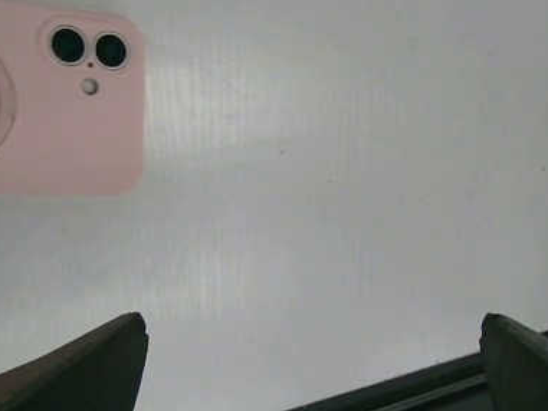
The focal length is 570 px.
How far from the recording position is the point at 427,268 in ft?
1.271

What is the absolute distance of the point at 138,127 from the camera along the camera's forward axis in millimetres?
278

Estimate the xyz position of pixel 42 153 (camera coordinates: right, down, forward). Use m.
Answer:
(-0.102, -0.023, 0.262)

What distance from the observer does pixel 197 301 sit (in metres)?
0.316

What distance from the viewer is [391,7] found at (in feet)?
1.084

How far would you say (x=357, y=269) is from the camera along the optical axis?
0.360 m

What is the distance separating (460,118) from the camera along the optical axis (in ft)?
1.219

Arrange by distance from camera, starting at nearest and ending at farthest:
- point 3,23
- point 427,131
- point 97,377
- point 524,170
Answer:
point 97,377, point 3,23, point 427,131, point 524,170

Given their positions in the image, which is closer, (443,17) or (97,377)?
(97,377)

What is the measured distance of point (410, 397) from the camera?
409 mm

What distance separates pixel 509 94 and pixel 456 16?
0.072m

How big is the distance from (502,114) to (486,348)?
0.287m

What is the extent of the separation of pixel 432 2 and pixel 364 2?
4.9cm

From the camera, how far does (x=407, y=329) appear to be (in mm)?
392

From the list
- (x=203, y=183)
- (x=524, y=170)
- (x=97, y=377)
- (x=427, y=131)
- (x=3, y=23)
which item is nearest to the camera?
(x=97, y=377)

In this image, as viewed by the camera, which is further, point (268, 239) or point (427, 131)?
point (427, 131)

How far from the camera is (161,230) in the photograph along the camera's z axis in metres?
0.298

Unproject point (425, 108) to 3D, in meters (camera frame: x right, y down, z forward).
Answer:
(0.095, -0.061, 0.356)

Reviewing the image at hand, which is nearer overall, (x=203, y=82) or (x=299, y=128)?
(x=203, y=82)

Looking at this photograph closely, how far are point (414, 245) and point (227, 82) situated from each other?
0.168 metres

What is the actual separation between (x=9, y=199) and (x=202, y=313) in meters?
0.114

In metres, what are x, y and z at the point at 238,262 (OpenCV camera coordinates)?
(-0.020, 0.032, 0.321)

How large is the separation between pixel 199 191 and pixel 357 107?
0.106 m
